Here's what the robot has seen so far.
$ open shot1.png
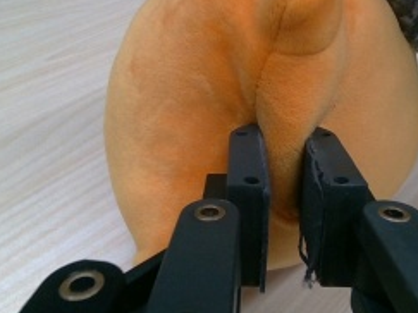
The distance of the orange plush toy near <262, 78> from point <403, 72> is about 63 mm.
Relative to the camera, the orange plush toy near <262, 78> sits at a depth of 91 mm.
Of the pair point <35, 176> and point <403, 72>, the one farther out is point <35, 176>.
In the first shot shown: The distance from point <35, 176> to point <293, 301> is 146 mm.
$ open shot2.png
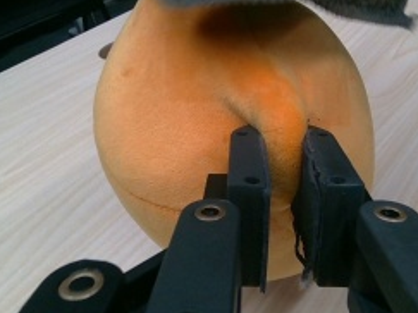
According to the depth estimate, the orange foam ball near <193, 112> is 104 mm from the camera.
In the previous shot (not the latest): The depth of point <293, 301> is 159 mm.
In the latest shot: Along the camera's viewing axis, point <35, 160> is 293 mm out.
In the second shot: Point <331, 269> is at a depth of 79 mm.
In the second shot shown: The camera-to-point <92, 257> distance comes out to 218 mm.
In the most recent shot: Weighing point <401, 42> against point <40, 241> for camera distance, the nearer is point <40, 241>.
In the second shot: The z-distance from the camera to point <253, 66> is 99 mm.
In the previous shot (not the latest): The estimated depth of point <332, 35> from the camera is 89 mm.
